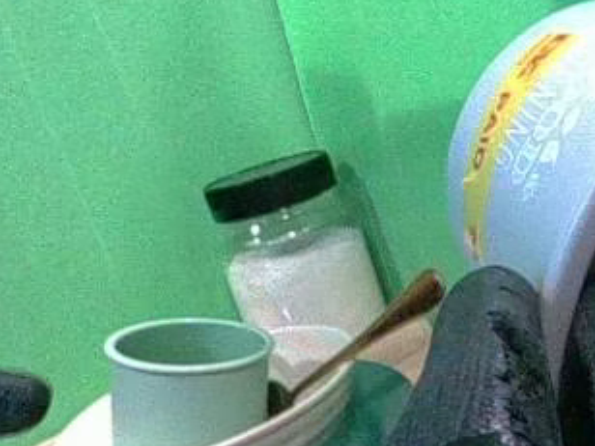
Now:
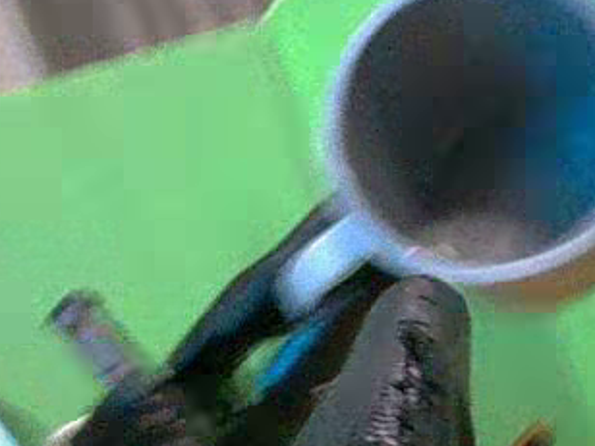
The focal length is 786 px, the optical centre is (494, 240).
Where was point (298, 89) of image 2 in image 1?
out of view
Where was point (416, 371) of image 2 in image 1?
on the gripper
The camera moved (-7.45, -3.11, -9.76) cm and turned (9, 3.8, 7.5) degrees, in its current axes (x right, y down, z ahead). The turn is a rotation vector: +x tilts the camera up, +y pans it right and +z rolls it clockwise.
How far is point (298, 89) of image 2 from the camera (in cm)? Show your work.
In image 1: out of view, so can't triangulate
Estimated depth ≈ 71.2 cm
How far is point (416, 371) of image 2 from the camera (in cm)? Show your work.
In image 1: it moves with the camera, so can't triangulate
Estimated depth ≈ 7.4 cm
